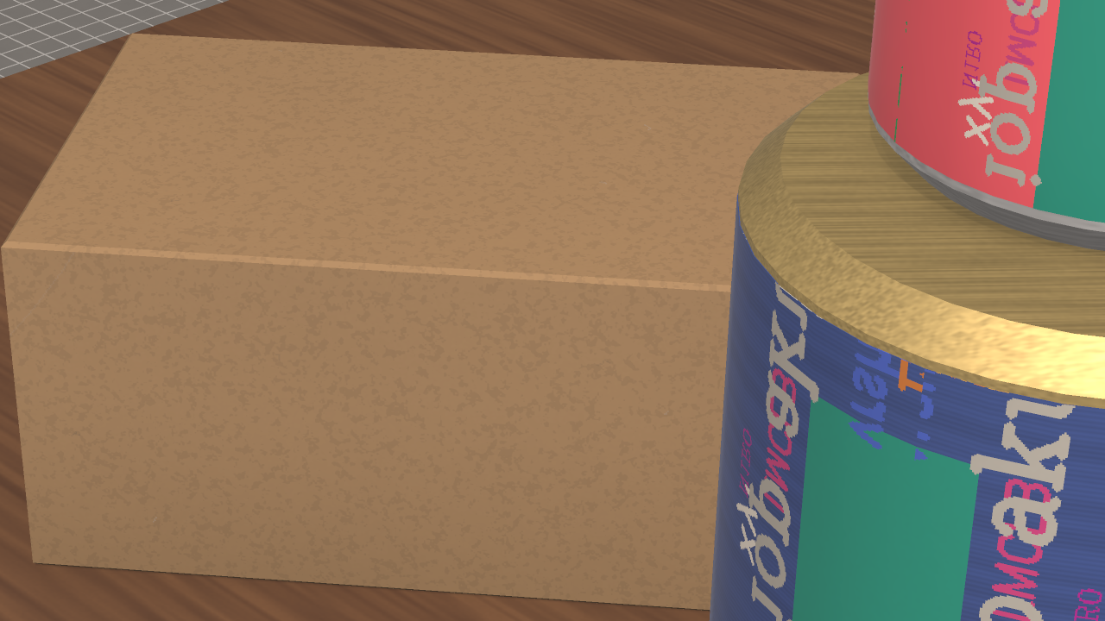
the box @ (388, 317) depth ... 0.40m
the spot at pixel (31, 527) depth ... 0.43m
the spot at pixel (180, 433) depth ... 0.42m
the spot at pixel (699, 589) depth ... 0.42m
